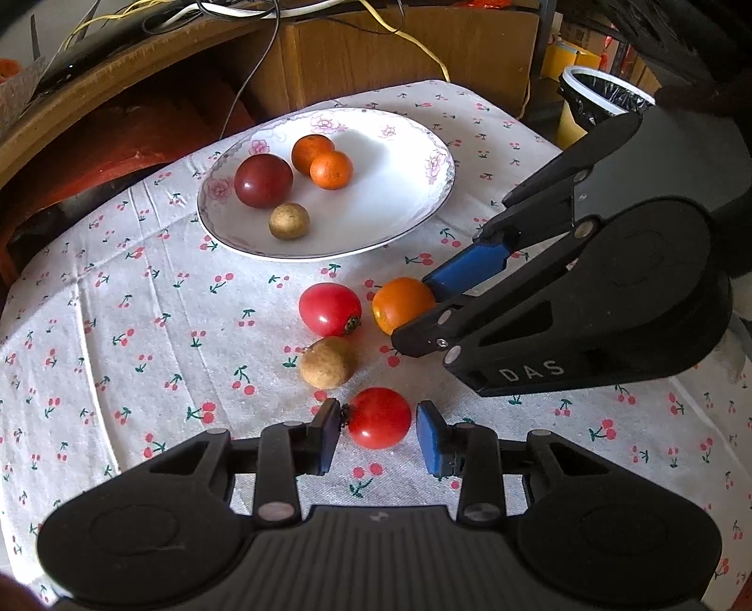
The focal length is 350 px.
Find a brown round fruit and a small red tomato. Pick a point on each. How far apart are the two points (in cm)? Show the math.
Brown round fruit: pixel (326, 362), depth ≈ 16.3 cm
Small red tomato: pixel (379, 418), depth ≈ 14.7 cm
Difference across the image ≈ 3.4 cm
Depth difference = 16.3 - 14.7 = 1.6 cm
Total distance = sqrt(difference across the image^2 + depth difference^2) = sqrt(3.4^2 + 1.6^2) = 3.8 cm
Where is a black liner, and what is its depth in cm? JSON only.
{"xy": [608, 94], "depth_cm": 48.6}
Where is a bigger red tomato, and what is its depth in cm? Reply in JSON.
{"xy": [328, 308], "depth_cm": 17.5}
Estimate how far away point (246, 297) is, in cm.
20.7
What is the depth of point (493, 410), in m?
0.17
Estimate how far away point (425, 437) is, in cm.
12.5
